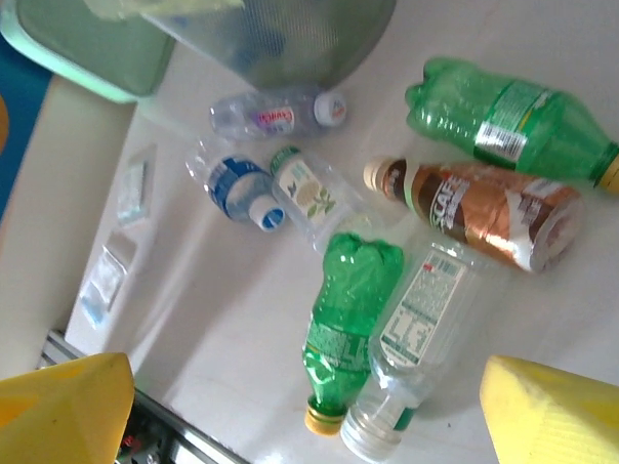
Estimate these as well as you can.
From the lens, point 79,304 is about 26.5 in away.
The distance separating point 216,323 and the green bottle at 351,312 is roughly 8.5 in.
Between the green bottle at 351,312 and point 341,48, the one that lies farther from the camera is point 341,48.
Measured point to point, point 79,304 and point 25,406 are 27.6 in apart.
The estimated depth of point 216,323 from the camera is 18.1 in.
